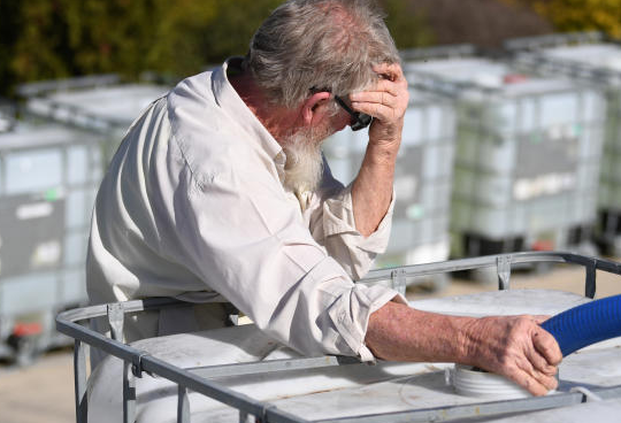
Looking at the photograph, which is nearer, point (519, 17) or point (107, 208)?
point (107, 208)

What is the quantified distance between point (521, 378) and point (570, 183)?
773cm

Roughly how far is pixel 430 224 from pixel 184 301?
6.59m

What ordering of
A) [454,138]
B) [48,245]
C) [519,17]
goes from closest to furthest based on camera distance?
[48,245] → [454,138] → [519,17]

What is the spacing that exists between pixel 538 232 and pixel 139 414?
7581mm

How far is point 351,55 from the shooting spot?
8.13 ft

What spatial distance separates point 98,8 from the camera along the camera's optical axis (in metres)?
11.0

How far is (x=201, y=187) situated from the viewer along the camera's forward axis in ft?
7.79

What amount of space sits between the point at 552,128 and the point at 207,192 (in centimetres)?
736

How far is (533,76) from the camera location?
33.3 feet

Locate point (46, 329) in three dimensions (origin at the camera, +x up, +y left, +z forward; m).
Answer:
(-0.64, 1.43, 7.98)

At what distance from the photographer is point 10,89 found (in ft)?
37.2

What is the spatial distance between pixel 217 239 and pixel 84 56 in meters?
8.91

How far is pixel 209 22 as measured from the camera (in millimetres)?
14054

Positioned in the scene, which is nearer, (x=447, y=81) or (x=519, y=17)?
(x=447, y=81)

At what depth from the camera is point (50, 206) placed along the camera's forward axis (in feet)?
25.2

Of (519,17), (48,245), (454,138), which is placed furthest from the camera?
(519,17)

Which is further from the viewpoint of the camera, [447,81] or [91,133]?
[447,81]

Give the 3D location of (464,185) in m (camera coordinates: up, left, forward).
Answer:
(0.17, -1.00, 9.53)

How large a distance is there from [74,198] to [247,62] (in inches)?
209

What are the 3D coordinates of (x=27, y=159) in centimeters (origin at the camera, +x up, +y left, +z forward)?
(27, 145, 757)

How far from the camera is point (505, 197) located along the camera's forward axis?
9.40 m

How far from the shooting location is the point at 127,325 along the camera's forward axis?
2.82 m
